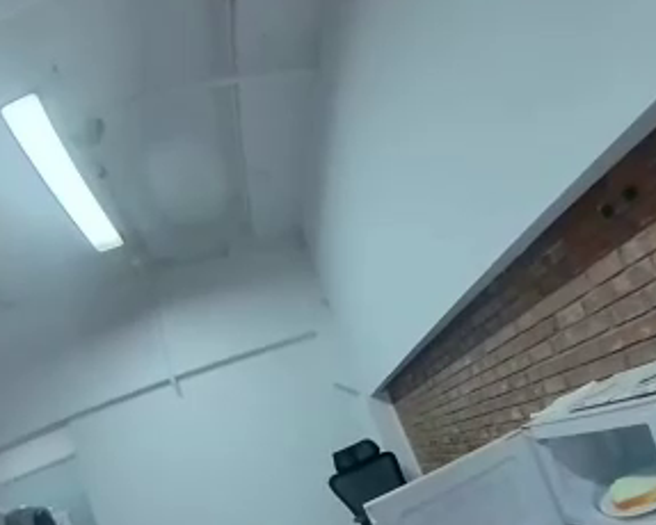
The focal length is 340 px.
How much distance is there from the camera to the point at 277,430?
252.7cm

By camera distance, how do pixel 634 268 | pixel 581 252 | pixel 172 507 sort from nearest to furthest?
pixel 634 268, pixel 581 252, pixel 172 507

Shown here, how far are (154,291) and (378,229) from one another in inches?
89.05

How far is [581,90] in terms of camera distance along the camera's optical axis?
55.0cm

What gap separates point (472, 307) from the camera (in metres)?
1.28

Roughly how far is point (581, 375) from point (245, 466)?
2457mm

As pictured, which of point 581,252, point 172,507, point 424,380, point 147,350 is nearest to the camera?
point 581,252

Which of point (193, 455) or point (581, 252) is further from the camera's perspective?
point (193, 455)

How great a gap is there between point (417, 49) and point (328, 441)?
2.53 m

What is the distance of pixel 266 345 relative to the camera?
286.6cm

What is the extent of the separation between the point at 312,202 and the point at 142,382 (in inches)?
76.34

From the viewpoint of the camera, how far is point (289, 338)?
2901 millimetres

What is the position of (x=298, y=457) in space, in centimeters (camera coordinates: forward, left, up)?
(242.2, 29.7, -146.2)

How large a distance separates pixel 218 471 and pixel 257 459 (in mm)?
313

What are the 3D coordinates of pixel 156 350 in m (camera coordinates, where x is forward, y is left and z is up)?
(2.808, 1.433, -0.644)

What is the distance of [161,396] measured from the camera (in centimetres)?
262.6

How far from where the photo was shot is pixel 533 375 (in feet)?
3.18

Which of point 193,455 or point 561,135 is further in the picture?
point 193,455

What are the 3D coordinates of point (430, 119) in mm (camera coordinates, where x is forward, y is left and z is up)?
(1069, -296, 458)

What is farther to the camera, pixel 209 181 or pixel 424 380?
pixel 209 181

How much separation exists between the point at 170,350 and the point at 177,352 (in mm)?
64

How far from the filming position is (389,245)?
157.9 centimetres

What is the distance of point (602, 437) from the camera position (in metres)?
0.54
